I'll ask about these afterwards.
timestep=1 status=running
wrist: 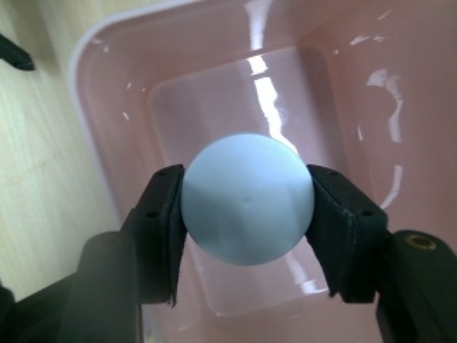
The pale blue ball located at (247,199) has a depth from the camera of 9.0 cm.
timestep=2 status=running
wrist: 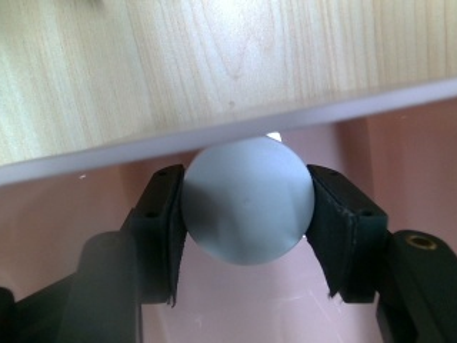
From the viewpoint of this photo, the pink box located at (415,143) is 17.8 cm away.
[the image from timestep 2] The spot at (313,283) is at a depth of 19.7 cm.
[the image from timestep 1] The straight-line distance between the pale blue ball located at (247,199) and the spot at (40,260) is 23.9 cm.
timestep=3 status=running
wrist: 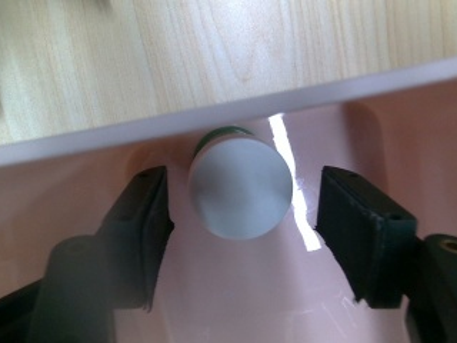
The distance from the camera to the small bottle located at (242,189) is 11.8 cm.
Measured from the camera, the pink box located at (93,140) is 4.3 cm away.
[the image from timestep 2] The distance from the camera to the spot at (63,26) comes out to 15.6 cm.
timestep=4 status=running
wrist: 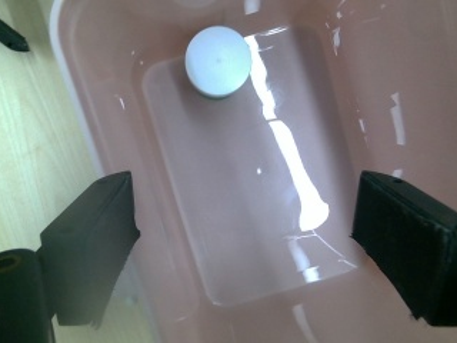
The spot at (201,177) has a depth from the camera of 24.7 cm.
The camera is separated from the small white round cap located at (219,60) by 18.5 cm.
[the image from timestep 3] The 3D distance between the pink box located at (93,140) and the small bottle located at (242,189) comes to 8.0 cm.
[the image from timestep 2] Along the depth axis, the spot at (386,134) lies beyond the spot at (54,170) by 13.4 cm.
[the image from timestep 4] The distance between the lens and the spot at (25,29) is 23.0 cm.
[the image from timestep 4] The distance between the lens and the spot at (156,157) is 24.0 cm.
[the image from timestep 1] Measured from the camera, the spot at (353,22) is 20.3 cm away.
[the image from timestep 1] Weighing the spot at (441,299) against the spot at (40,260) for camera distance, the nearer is the spot at (441,299).
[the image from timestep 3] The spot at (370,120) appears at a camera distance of 17.3 cm.
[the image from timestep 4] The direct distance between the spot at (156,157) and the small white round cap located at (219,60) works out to 9.3 cm.
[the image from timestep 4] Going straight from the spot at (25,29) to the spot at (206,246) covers 22.0 cm.
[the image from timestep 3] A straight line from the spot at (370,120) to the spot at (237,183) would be 9.8 cm long.
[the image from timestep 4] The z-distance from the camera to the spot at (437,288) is 6.8 cm.
